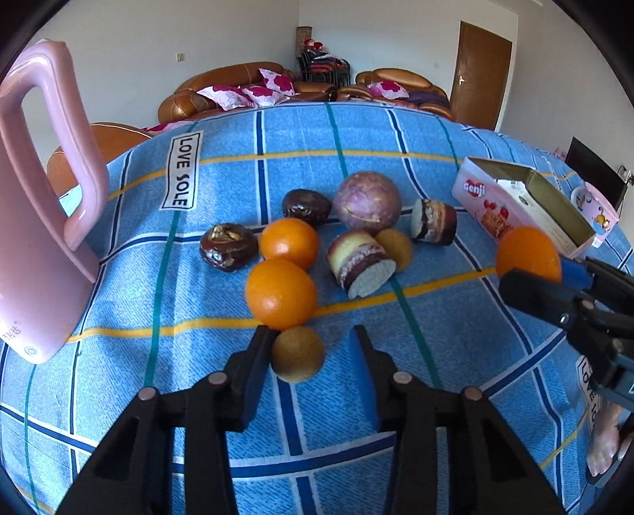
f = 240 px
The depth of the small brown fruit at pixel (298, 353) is 0.10 m.
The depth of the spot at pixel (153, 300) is 0.14 m.
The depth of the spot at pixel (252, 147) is 0.21 m.
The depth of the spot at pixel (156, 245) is 0.16 m.
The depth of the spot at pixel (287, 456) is 0.08 m.
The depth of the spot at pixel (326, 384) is 0.11 m.
